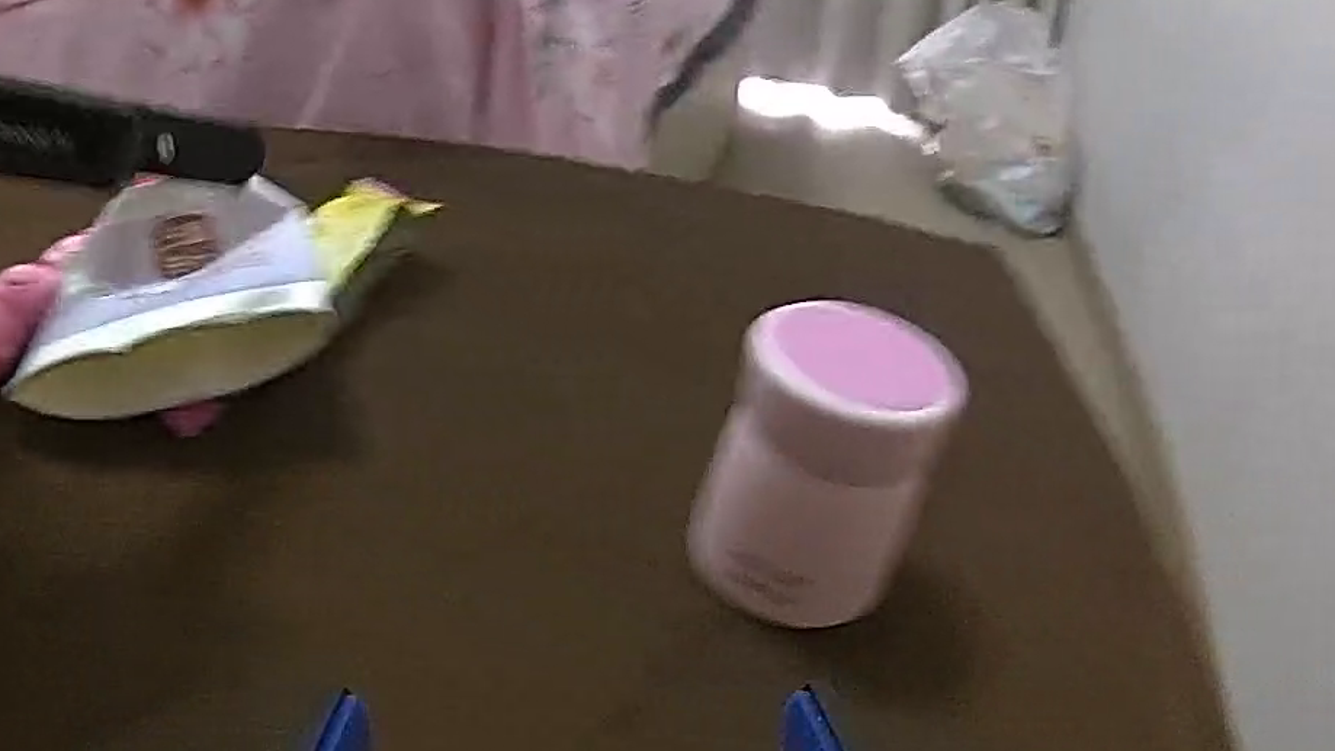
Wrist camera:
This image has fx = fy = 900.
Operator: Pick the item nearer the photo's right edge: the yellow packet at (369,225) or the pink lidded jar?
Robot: The pink lidded jar.
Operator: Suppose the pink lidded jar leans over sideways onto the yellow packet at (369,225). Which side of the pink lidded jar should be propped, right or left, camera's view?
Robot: Left.
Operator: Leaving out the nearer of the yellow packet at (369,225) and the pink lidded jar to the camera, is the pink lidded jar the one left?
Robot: No.
